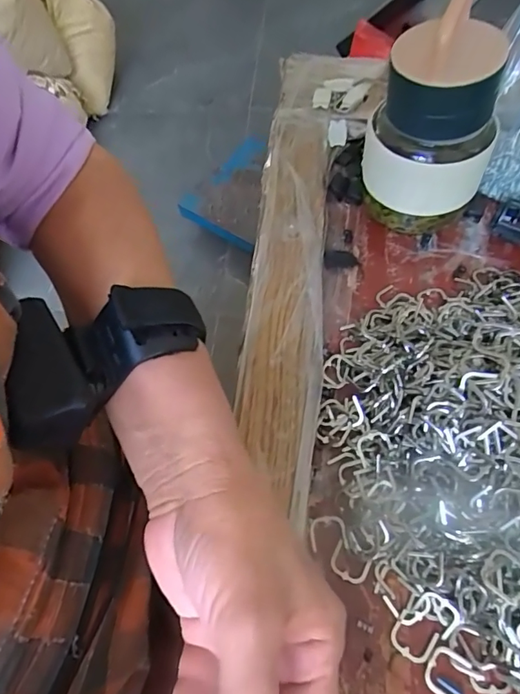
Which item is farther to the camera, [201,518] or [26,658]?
[26,658]

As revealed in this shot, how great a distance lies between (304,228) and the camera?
1.067 ft

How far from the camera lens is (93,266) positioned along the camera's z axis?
8.87 inches

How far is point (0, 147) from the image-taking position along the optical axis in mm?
210

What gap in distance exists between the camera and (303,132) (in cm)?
38.7

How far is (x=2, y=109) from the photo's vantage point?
20.4 cm

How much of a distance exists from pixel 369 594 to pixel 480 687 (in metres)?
0.057

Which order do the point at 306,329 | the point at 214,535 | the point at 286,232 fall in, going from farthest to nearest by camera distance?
1. the point at 286,232
2. the point at 306,329
3. the point at 214,535

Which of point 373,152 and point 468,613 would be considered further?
point 373,152

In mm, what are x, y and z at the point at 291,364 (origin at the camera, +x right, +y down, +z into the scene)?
(18, 10, 277)

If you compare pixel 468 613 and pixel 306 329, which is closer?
pixel 468 613

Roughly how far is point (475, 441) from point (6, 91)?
0.261 m

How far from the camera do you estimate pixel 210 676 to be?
0.180m

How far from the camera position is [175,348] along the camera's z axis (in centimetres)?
20.8

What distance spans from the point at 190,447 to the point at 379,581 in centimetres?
12.2

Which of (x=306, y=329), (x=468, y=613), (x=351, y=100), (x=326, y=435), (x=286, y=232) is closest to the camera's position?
(x=468, y=613)

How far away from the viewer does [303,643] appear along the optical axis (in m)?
0.168

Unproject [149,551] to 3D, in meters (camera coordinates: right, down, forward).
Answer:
(-0.044, 0.081, 0.192)

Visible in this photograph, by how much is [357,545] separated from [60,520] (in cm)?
14.6

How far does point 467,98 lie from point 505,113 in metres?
0.127

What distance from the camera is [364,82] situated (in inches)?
15.87

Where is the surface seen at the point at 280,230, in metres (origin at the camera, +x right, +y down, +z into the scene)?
(0.014, -0.080, 0.327)
